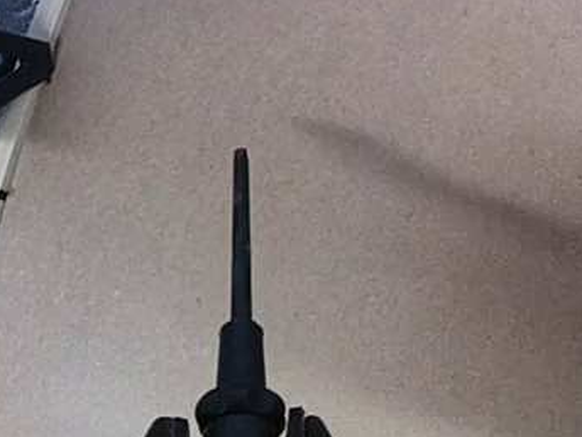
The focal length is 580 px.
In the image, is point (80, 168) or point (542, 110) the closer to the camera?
point (542, 110)

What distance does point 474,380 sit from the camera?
181 millimetres

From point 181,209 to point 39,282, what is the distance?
0.264ft

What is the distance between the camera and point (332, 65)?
8.45 inches

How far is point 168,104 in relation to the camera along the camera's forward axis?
0.237 m

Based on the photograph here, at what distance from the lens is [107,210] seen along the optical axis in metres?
0.239

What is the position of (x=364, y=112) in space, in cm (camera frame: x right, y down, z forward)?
(2.7, -3.8, 20.8)

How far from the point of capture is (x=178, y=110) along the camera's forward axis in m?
0.235

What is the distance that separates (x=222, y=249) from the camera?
0.718 feet

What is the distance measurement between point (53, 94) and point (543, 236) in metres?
0.224

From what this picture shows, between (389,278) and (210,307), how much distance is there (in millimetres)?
68

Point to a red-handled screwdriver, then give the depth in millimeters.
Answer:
(239, 315), 112 millimeters

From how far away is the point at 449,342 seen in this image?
0.610ft

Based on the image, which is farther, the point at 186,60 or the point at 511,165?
the point at 186,60

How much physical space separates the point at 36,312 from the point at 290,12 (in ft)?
0.568

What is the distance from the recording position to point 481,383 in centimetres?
18.0

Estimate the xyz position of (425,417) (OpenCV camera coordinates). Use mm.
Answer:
(45, 67, 184)

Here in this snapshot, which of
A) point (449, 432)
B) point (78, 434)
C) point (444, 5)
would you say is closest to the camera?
point (449, 432)
